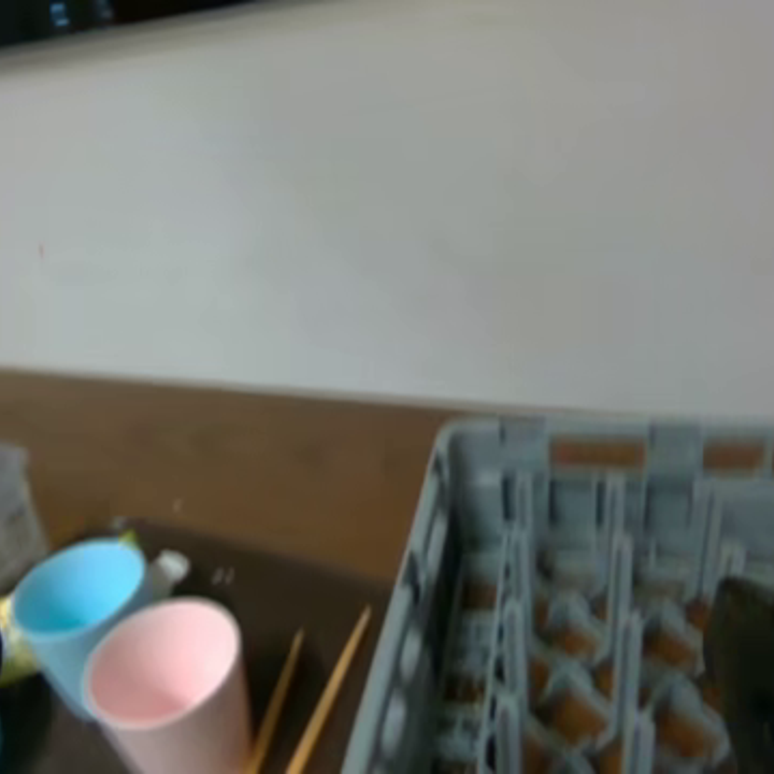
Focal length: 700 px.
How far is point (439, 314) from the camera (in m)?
0.654
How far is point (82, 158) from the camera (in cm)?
73.6
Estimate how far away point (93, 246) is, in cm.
78.6
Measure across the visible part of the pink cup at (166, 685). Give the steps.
True size ≈ 7.7 cm
Edges: (84, 685), (246, 685)
Size in pixels = 246 − 84 = 162 px
